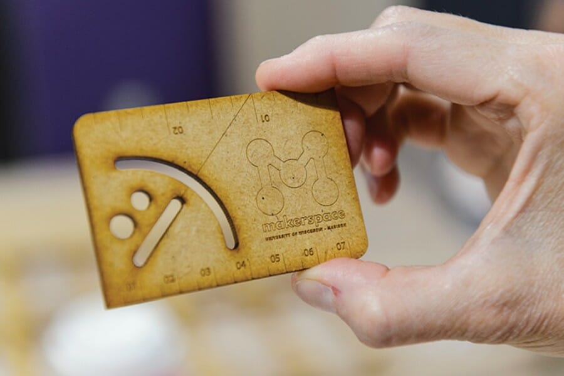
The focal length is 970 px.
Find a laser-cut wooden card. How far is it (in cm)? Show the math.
Pixel: (229, 187)
Opposite edges: (88, 207), (351, 177)
Apparent size = sqrt((351 - 88)^2 + (207 - 177)^2) = 265 px
Physical size ≈ 7.4 cm
Distance = focal length * physical size / apparent size = 970 * 7.4 / 265 = 27.1 cm
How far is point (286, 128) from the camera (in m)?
0.280
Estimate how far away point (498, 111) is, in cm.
26.8
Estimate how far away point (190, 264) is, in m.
0.266
